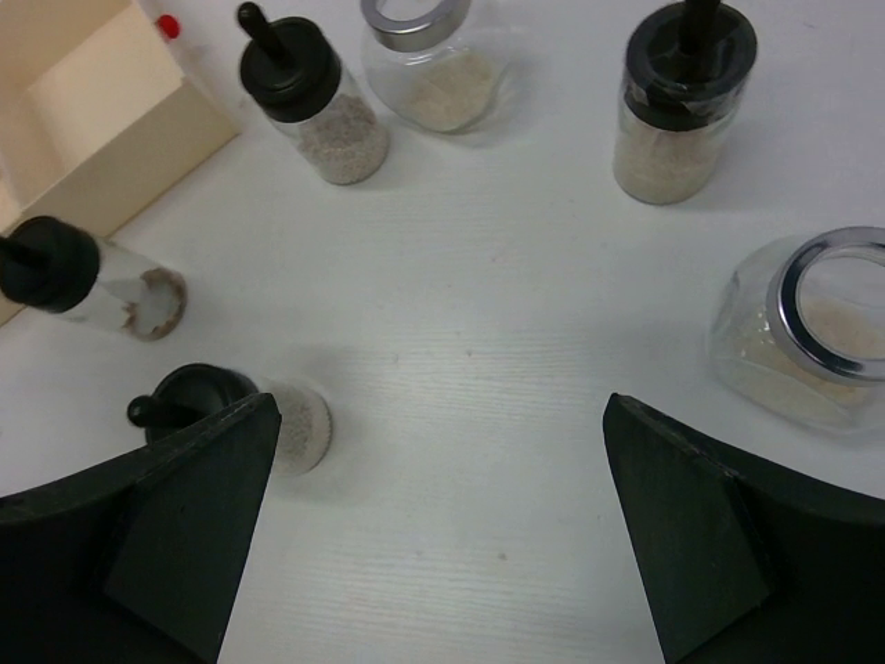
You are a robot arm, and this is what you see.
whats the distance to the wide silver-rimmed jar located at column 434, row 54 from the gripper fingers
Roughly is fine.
About 27 cm from the wide silver-rimmed jar located at column 434, row 54.
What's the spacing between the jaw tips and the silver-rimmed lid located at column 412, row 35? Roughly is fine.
The gap is 26 cm.
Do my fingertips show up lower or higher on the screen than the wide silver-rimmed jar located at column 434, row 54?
The fingertips are lower in the picture.
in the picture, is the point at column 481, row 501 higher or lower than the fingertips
In the picture, the point at column 481, row 501 appears lower than the fingertips.
